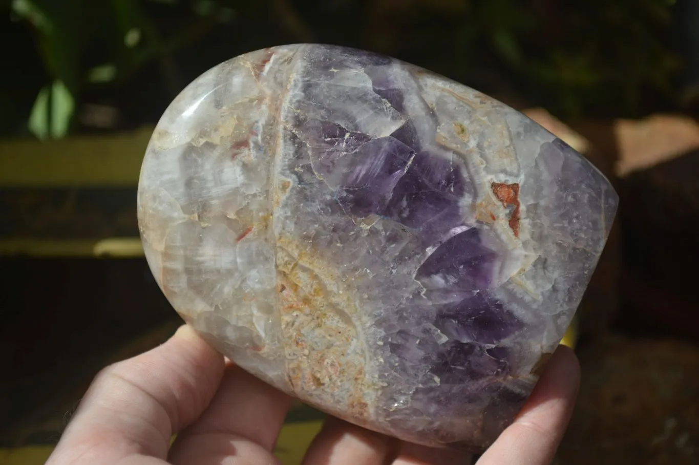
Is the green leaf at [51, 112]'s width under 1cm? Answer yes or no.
No
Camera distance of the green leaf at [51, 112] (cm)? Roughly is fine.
64cm
